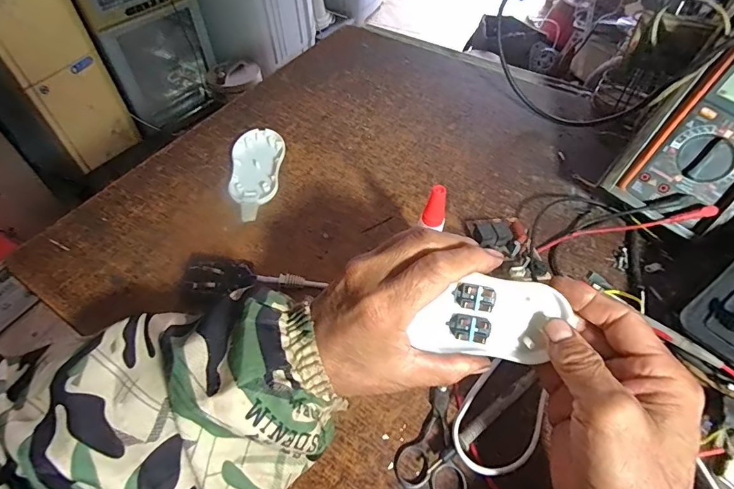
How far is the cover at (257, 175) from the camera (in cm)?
47.5
